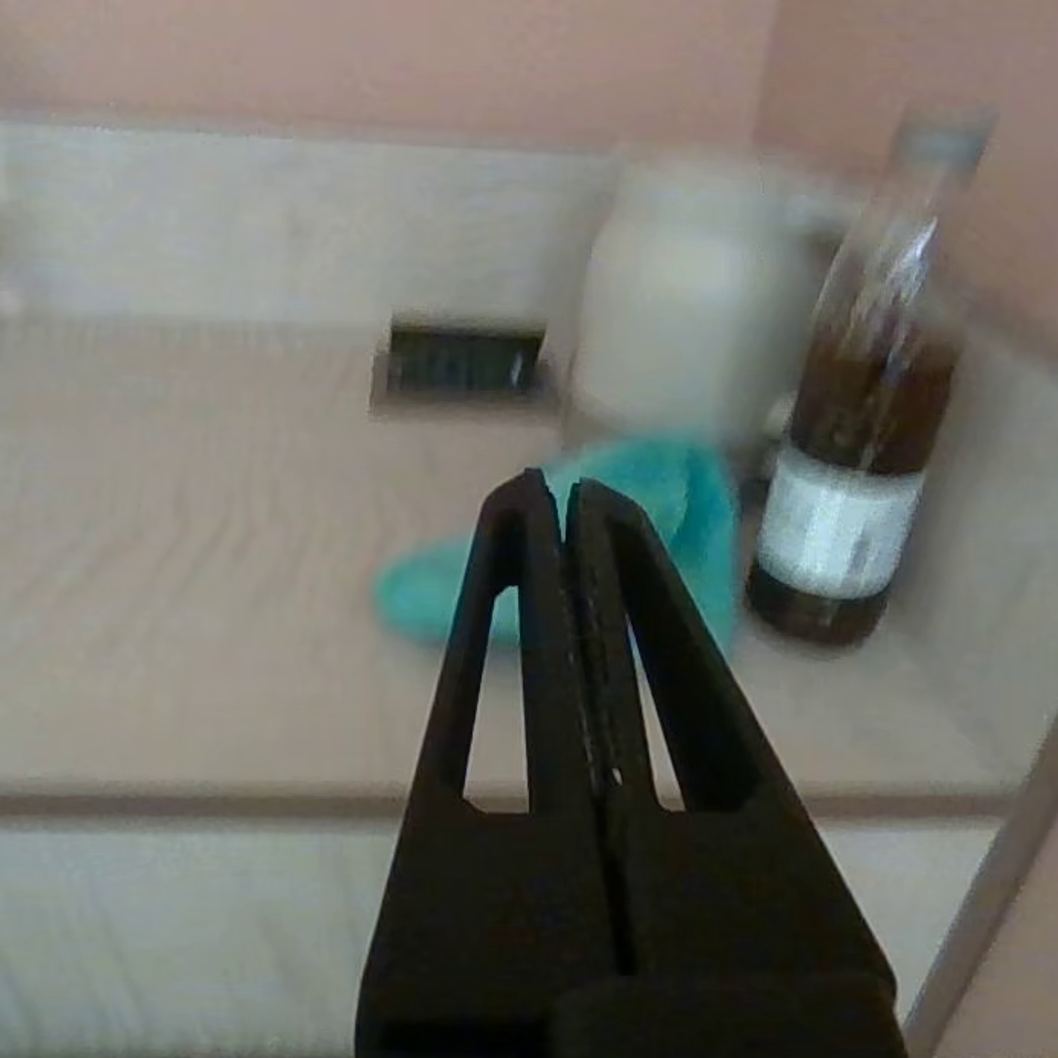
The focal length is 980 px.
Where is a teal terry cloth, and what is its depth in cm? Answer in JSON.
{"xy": [666, 470], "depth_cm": 46.6}
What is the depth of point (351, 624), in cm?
47.0
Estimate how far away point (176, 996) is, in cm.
42.7
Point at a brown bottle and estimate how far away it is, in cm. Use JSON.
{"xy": [871, 406], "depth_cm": 39.3}
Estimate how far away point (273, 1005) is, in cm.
43.5
